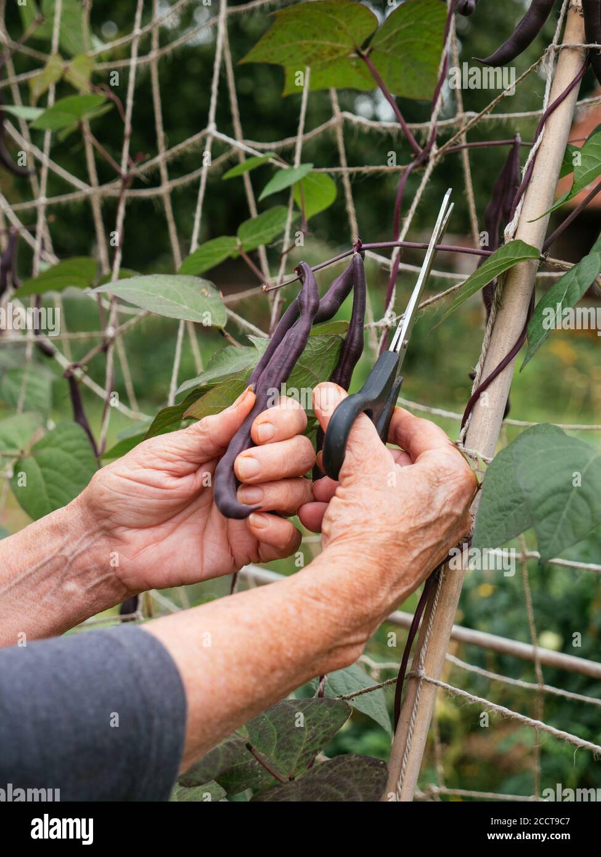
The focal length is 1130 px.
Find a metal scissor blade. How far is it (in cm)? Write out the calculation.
Pixel: (421, 282)
Endpoints: (399, 369), (452, 189)
Span in the image = √((452 − 399)² + (369 − 189)²) = 188 px
Physical span ≈ 9.4 cm
Distance from the camera = focal length × physical span ÷ span in the image = 1130 × 9.4 ÷ 188 = 56.5 cm
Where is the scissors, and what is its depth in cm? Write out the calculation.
Pixel: (384, 368)
Endpoints: (333, 478), (451, 188)
Span in the image = √((451 − 333)² + (478 − 188)²) = 313 px
Physical span ≈ 15.3 cm
Distance from the camera = focal length × physical span ÷ span in the image = 1130 × 15.3 ÷ 313 = 55.2 cm
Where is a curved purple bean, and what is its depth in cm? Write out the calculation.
Pixel: (265, 391)
Endpoints: (221, 512), (314, 275)
Span in the image = √((314 − 221)² + (512 − 275)²) = 255 px
Physical span ≈ 12.3 cm
Distance from the camera = focal length × physical span ÷ span in the image = 1130 × 12.3 ÷ 255 = 54.5 cm
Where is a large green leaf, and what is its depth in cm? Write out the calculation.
Pixel: (272, 742)
Endpoints: (187, 787), (348, 706)
Span in the image = √((348 − 187)² + (787 − 706)²) = 180 px
Physical span ≈ 9.7 cm
Distance from the camera = focal length × physical span ÷ span in the image = 1130 × 9.7 ÷ 180 = 60.9 cm
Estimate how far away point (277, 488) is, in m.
0.564
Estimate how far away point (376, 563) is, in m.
0.510
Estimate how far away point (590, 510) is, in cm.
47.8
